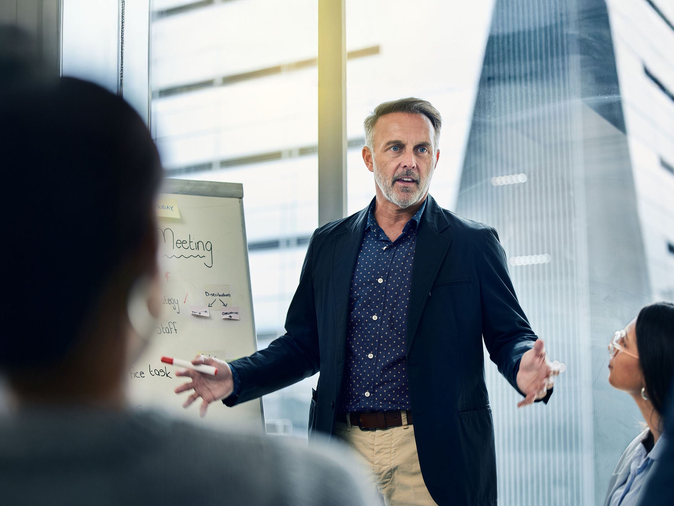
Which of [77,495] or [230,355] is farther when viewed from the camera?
[230,355]

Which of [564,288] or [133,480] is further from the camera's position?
[564,288]

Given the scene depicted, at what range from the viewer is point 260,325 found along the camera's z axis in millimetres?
3164

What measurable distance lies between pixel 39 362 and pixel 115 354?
0.05m

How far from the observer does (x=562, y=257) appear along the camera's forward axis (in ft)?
8.54

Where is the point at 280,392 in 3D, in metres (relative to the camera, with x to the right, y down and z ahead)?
(-0.29, 0.71, 3.10)

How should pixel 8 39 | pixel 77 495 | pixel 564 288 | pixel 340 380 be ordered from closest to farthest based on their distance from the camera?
pixel 77 495
pixel 8 39
pixel 340 380
pixel 564 288

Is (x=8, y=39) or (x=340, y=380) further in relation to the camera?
(x=340, y=380)

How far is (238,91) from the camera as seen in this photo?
132 inches

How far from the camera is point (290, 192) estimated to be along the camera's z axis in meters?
3.17

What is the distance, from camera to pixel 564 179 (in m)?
2.62

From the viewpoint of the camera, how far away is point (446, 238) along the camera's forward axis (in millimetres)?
2071

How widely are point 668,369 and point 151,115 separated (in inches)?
114

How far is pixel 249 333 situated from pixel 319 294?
23.5 inches

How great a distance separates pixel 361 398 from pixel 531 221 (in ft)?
4.00

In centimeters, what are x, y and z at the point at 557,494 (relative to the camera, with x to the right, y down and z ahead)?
(91, 100, 252)

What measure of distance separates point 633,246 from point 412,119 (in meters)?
1.05

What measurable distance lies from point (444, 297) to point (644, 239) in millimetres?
1047

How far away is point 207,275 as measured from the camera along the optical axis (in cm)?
264

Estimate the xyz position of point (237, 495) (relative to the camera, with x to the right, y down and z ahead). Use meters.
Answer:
(-0.07, 0.16, 0.41)

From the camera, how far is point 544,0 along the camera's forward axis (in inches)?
107

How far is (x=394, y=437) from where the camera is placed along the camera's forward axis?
1.91 metres

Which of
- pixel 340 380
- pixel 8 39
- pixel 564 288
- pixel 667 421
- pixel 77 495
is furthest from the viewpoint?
pixel 564 288
